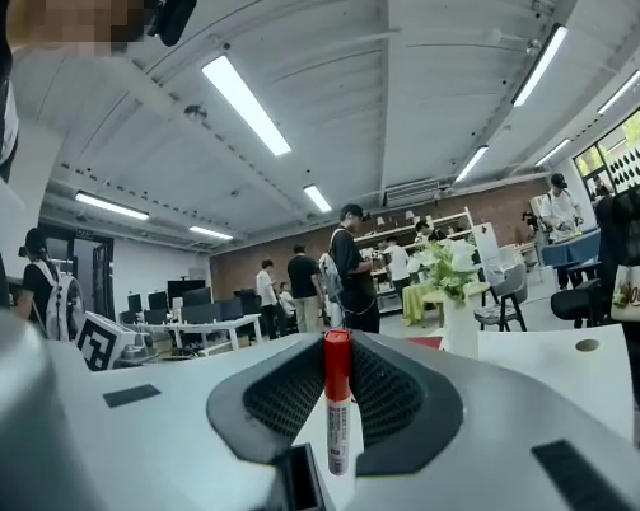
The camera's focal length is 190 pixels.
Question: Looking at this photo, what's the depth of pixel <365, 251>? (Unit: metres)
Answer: 4.269 metres.

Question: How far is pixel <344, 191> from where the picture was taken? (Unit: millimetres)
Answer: 4060 millimetres.

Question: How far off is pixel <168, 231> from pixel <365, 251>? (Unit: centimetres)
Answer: 460.9 centimetres.

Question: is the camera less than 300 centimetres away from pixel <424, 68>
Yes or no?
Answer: Yes.

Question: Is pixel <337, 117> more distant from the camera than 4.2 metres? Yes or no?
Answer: No.

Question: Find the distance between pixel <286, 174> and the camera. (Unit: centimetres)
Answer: 309.2 centimetres.

